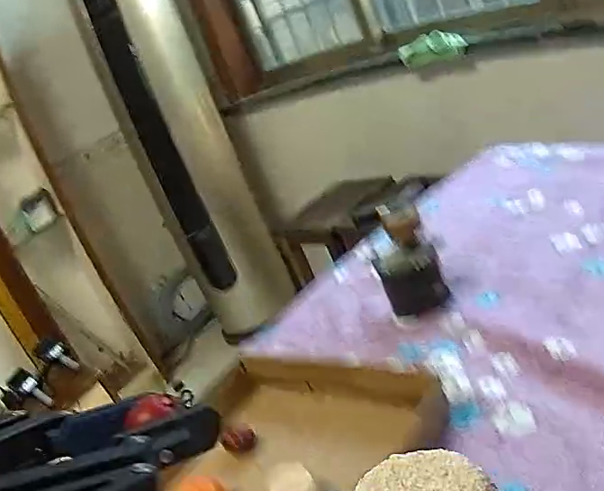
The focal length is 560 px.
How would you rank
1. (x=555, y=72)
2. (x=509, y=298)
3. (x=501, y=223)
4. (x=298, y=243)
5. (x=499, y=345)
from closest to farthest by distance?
1. (x=499, y=345)
2. (x=509, y=298)
3. (x=501, y=223)
4. (x=555, y=72)
5. (x=298, y=243)

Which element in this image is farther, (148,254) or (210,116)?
(148,254)

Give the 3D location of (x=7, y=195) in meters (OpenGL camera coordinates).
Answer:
(-1.142, 0.245, -1.929)

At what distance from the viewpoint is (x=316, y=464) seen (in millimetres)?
365

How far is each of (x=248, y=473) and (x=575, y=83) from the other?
4.167ft

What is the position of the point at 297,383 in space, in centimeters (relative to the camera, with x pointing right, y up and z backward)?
(-0.5, -11.2, -44.8)

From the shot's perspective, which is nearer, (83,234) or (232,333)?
(83,234)

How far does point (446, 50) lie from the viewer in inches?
56.60

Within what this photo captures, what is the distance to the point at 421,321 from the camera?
0.475m

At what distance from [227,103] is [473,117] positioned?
1096 millimetres

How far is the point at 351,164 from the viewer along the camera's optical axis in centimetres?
195.4

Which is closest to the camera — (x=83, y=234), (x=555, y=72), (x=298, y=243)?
(x=555, y=72)

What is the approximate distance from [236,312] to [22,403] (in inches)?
36.31

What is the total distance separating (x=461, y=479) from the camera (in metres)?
0.100

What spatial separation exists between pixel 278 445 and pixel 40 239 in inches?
74.21

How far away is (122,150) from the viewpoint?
226.2 cm

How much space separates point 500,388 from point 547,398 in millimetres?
37

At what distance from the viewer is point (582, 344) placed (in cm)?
36.1

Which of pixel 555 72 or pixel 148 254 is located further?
pixel 148 254

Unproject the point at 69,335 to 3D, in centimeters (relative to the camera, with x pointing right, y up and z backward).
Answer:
(-94.6, -30.9, -208.1)

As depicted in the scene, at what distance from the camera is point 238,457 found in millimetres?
406

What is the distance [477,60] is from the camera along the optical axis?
142.5cm

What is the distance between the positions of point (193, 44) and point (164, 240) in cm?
83.8
